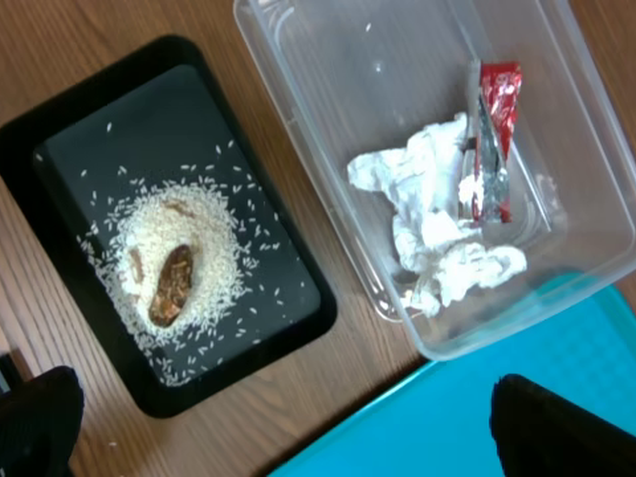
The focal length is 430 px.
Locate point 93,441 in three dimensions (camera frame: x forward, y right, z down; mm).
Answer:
(378, -206, 186)

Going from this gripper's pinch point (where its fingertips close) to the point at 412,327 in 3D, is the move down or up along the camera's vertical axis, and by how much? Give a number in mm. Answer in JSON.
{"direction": "down", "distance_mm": 27}

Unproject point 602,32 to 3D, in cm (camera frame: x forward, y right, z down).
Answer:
(40.5, 25.7, -18.7)

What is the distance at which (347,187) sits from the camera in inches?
15.02

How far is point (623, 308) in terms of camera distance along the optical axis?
1.349ft

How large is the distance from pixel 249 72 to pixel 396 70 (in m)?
0.129

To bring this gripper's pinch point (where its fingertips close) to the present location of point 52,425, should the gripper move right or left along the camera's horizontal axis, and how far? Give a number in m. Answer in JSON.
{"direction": "left", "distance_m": 0.045}

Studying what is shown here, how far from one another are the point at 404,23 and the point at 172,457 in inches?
17.46

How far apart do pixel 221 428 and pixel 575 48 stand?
41.0 cm

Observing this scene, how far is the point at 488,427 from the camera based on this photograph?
0.413 meters

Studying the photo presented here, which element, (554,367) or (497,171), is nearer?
(497,171)

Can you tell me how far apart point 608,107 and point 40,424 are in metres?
0.354

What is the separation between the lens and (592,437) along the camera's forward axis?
69mm

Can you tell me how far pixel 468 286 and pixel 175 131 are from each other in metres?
0.274

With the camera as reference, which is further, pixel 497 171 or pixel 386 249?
pixel 386 249

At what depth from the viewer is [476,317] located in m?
0.401

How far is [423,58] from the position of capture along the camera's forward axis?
38.4 centimetres

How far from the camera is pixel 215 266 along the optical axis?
37.4 centimetres

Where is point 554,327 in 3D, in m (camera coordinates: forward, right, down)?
(0.414, 0.219, 0.083)

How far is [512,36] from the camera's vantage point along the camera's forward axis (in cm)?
36.0

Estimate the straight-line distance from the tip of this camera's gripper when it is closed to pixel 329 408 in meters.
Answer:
0.329

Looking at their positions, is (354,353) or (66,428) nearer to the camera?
(66,428)

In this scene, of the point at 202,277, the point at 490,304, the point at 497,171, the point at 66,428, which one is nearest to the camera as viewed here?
the point at 66,428

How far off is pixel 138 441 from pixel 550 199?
432mm

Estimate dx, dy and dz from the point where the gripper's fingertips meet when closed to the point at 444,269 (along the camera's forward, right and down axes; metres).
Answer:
(0.242, 0.104, -0.010)

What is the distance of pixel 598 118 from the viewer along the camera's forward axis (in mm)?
306

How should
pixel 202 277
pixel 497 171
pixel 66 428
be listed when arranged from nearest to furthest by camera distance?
pixel 66 428, pixel 497 171, pixel 202 277
